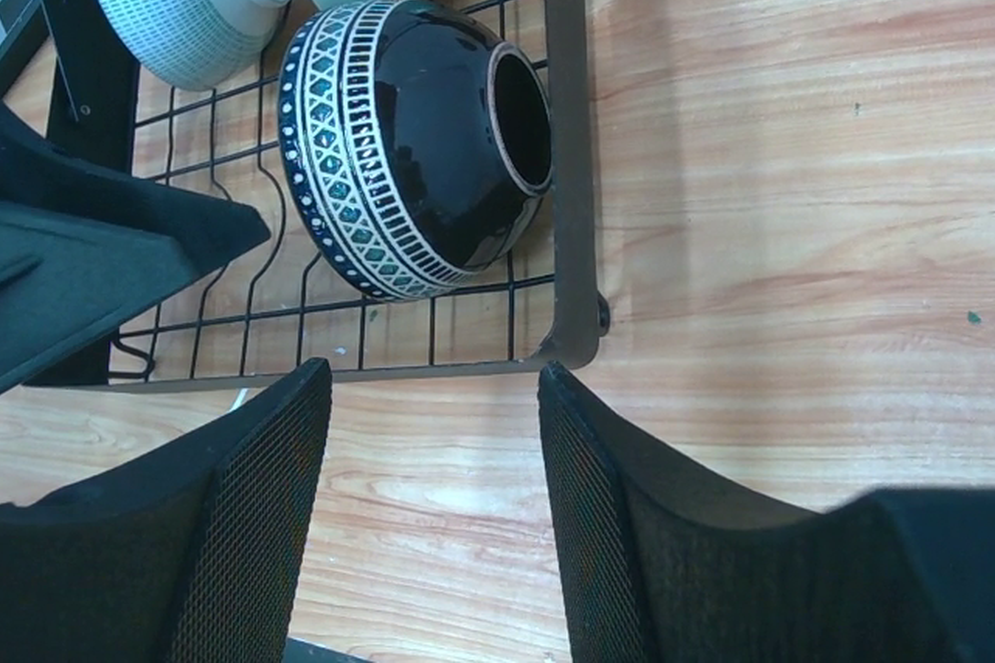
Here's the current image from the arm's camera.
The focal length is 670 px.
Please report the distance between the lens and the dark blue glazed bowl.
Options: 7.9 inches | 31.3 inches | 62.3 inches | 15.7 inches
7.9 inches
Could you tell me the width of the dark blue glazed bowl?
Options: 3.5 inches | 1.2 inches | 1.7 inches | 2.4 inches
3.5 inches
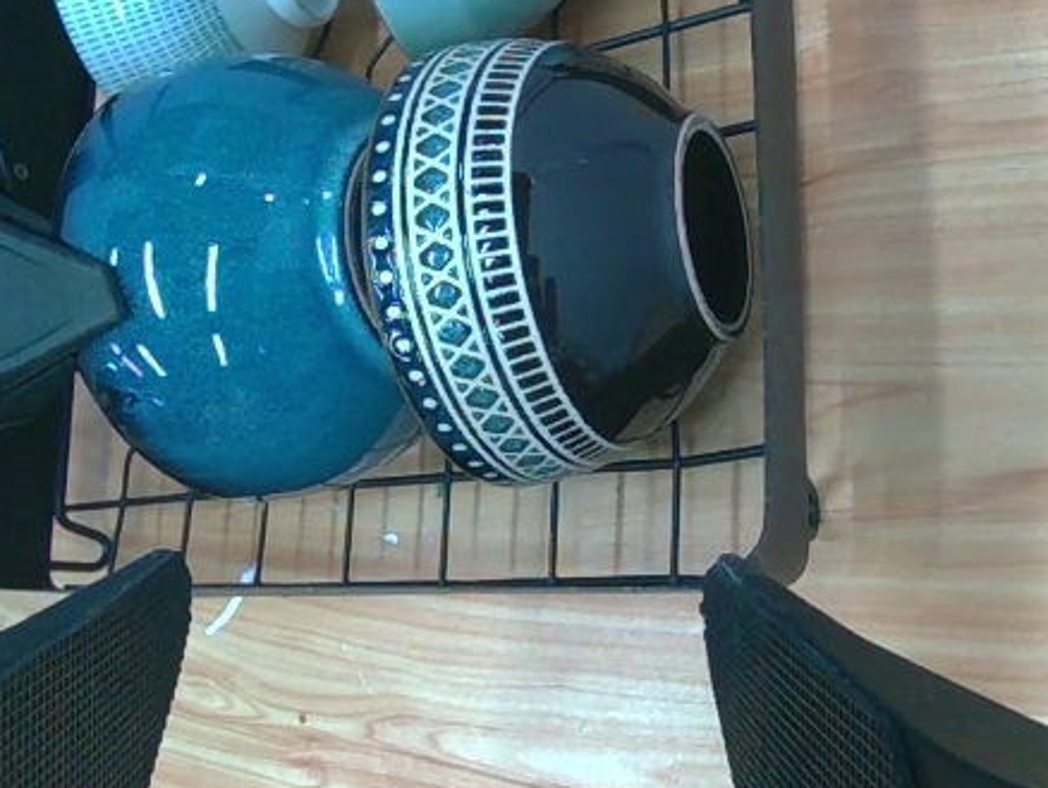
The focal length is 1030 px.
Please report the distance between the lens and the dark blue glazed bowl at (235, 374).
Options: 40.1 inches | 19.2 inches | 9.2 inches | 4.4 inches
9.2 inches
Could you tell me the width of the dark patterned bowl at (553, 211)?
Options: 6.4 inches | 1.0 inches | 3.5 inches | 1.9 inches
3.5 inches
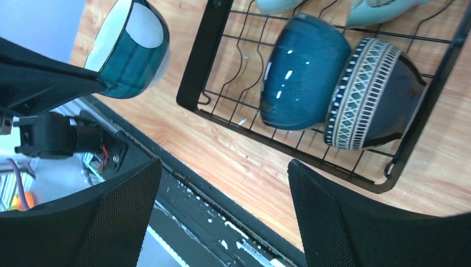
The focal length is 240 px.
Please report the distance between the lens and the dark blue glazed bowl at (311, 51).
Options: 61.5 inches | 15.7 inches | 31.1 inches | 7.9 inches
7.9 inches
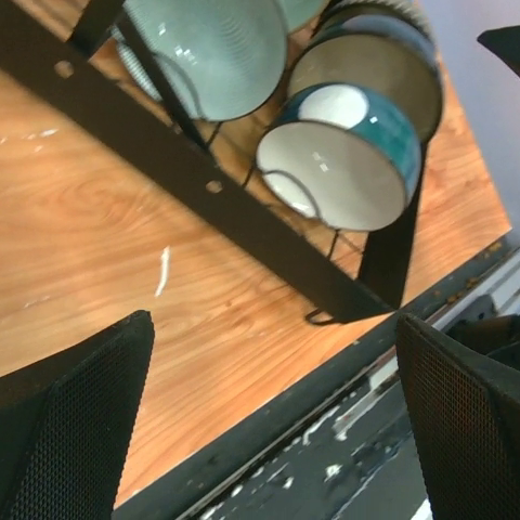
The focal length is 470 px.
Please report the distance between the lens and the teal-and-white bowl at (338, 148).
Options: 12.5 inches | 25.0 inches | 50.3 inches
12.5 inches
